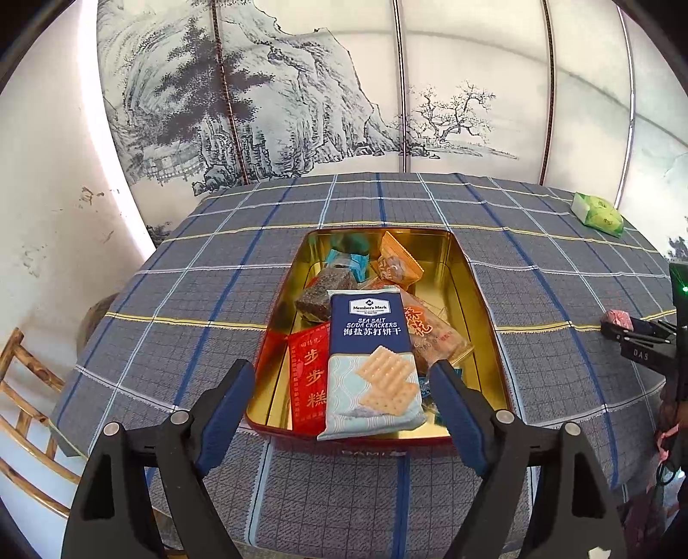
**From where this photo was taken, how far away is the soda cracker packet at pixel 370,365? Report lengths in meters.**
0.159

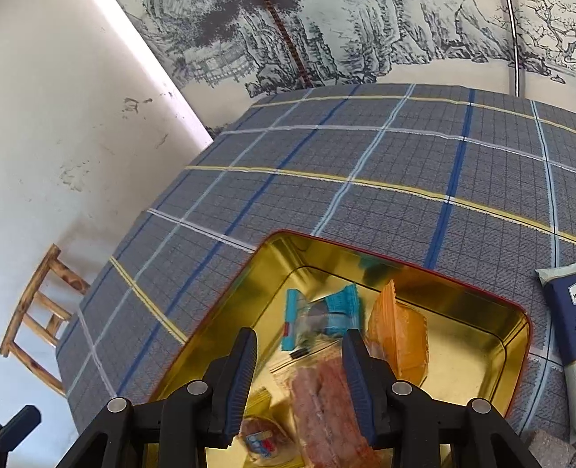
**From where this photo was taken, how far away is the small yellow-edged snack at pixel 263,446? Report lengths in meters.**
0.121

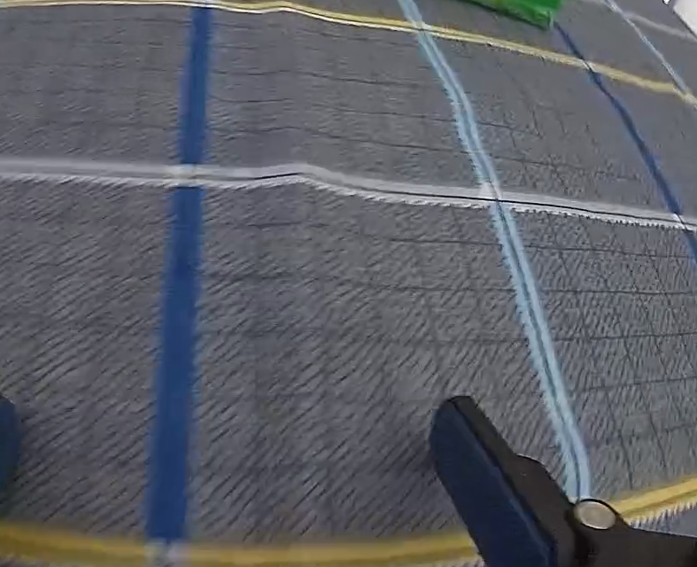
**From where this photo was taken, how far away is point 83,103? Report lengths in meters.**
0.191

